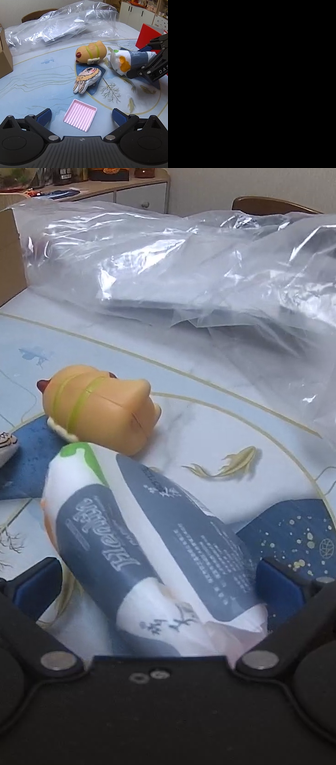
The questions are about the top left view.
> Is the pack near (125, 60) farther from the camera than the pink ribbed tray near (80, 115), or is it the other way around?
The pack lies farther out.
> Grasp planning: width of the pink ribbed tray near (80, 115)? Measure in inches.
I'd estimate 1.7in.
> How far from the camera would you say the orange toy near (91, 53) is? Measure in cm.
20.4cm.
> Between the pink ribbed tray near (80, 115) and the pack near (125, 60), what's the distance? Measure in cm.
It's about 13.6cm.
